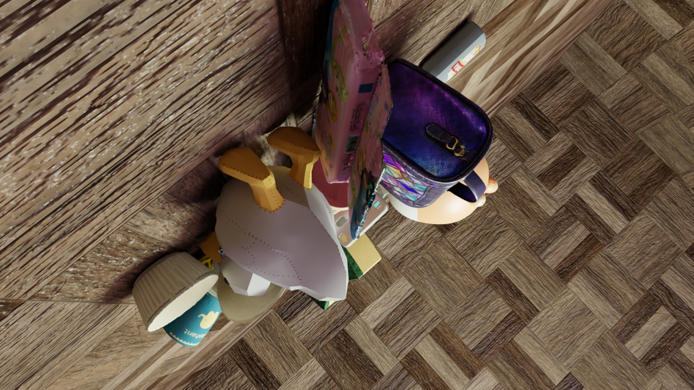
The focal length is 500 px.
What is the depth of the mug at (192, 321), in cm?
90.7
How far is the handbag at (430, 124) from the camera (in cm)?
74.0
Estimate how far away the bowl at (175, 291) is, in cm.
69.1
